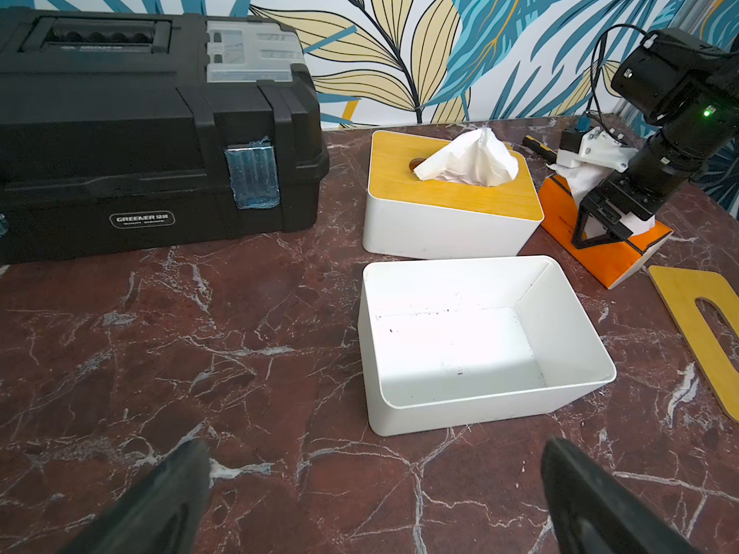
the toolbox at (75, 133) sideways distance from gripper: Left by 0.254 m.
the toolbox at (75, 133) forward offset from the gripper tips along the gripper's axis: 0.246 m.
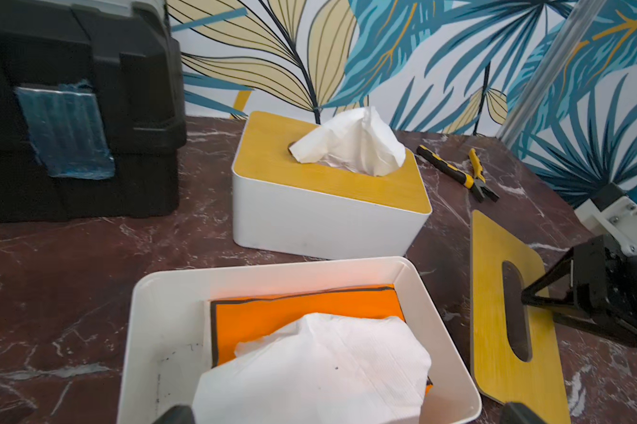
the white tissue paper at (326, 382) sideways distance from gripper: Left by 0.013 m.
the tissue box at (316, 210) forward offset from the gripper tips along the gripper's axis: 0.242 m.
